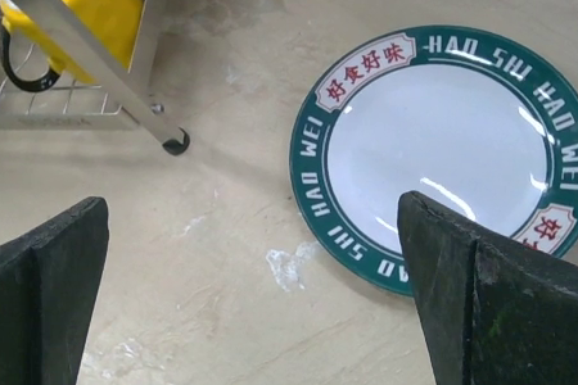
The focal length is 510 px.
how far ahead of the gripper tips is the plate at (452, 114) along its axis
16.4 centimeters.
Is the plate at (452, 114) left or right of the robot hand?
Right.
